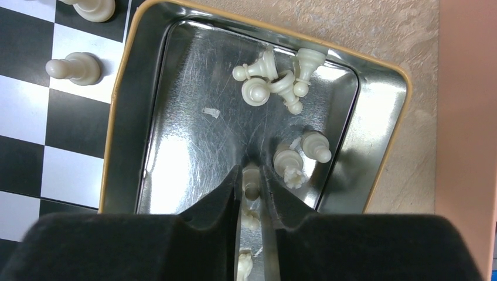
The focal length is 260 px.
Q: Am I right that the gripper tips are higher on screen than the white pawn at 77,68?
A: no
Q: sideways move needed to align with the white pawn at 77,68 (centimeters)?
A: left: 7.9 centimeters
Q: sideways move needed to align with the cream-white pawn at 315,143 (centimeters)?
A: right: 3.8 centimeters
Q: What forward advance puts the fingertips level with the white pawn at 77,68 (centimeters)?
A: 1.8 centimeters
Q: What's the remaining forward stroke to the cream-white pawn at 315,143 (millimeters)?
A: 13 millimeters
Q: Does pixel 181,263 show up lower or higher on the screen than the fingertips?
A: lower
